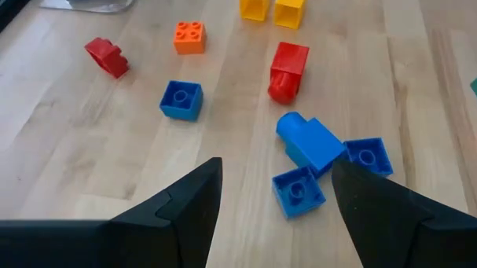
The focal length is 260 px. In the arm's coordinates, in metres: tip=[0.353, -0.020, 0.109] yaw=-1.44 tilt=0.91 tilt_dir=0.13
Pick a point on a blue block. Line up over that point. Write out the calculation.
Blue block: pixel (297, 190)
Going straight down, the gripper lands at: (265, 227)
Offset right in the image ≈ 0.025 m
Offset up in the image ≈ 0.024 m
Image right, in the arm's axes = (cos(yaw), sin(yaw)) = (cos(-1.44), sin(-1.44)) = (0.130, -0.991)
Image up, in the arm's axes = (-sin(yaw), cos(yaw)) = (0.991, 0.130)
Move = offset right × image right + offset up × image up = 0.025 × (0.130, -0.991) + 0.024 × (0.991, 0.130) = (0.027, -0.022) m
Target = tip + move = (0.353, -0.020) + (0.027, -0.022) = (0.380, -0.042) m
Distance to move = √(0.027² + (-0.022)²) = 0.035 m
Lined up before moving (within 0.02 m)? 0.035 ≥ 0.02, so no
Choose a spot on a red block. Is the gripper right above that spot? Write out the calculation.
Red block: pixel (104, 51)
Going straight down, the gripper lands at: (265, 227)
Offset right in the image ≈ -0.166 m
Offset up in the image ≈ 0.166 m
Image right, in the arm's axes = (cos(yaw), sin(yaw)) = (cos(-1.44), sin(-1.44)) = (0.130, -0.991)
Image up, in the arm's axes = (-sin(yaw), cos(yaw)) = (0.991, 0.130)
Move = offset right × image right + offset up × image up = -0.166 × (0.130, -0.991) + 0.166 × (0.991, 0.130) = (0.143, 0.186) m
Target = tip + move = (0.353, -0.020) + (0.143, 0.186) = (0.496, 0.166) m
Distance to move = √(0.143² + 0.186²) = 0.235 m
Lined up (within 0.02 m)? 0.235 ≥ 0.02, so no
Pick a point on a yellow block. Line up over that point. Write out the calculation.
Yellow block: pixel (250, 8)
Going straight down, the gripper lands at: (265, 227)
Offset right in the image ≈ -0.014 m
Offset up in the image ≈ 0.251 m
Image right, in the arm's axes = (cos(yaw), sin(yaw)) = (cos(-1.44), sin(-1.44)) = (0.130, -0.991)
Image up, in the arm's axes = (-sin(yaw), cos(yaw)) = (0.991, 0.130)
Move = offset right × image right + offset up × image up = -0.014 × (0.130, -0.991) + 0.251 × (0.991, 0.130) = (0.247, 0.047) m
Target = tip + move = (0.353, -0.020) + (0.247, 0.047) = (0.600, 0.027) m
Distance to move = √(0.247² + 0.047²) = 0.251 m
Lined up before moving (within 0.02 m)? 0.251 ≥ 0.02, so no
